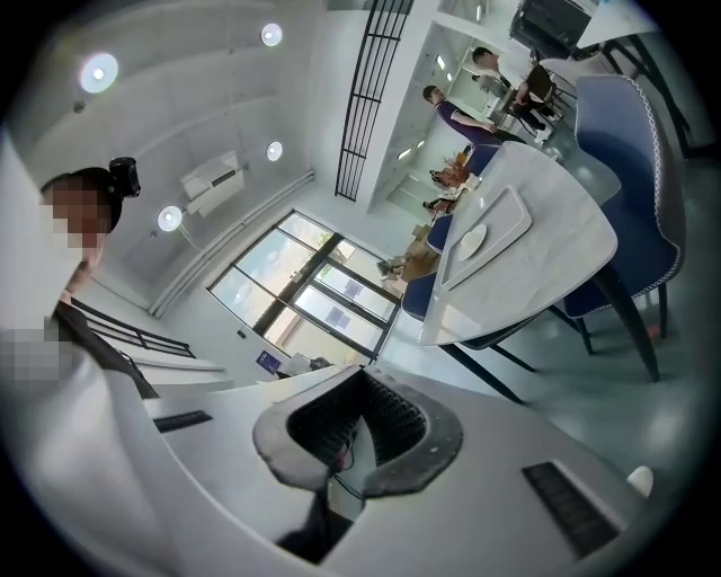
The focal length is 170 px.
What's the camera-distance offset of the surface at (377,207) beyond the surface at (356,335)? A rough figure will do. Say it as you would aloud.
one hundred sixty-four centimetres
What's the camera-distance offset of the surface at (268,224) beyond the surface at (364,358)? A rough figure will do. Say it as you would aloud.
eighty centimetres
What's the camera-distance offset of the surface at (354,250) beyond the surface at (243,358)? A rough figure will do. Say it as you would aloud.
one hundred ninety-five centimetres
